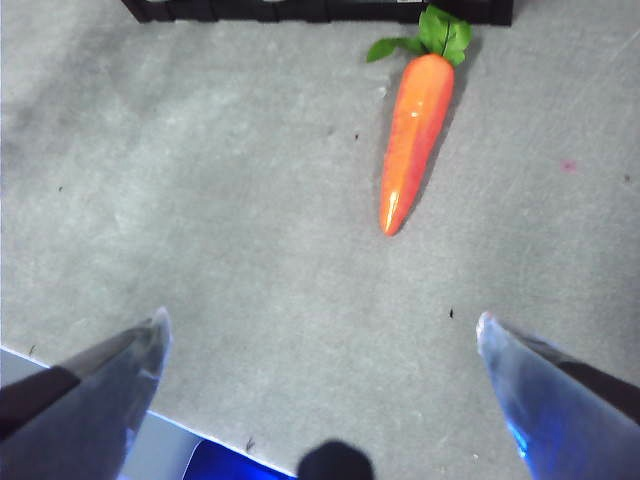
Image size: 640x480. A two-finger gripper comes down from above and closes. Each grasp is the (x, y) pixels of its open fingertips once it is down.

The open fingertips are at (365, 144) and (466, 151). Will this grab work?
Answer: Yes

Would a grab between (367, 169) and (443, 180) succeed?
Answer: Yes

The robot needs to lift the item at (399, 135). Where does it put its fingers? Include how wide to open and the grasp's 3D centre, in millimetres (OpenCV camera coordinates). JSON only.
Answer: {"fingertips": [[376, 148], [446, 159]], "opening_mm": 54, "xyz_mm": [63, -65, 344]}

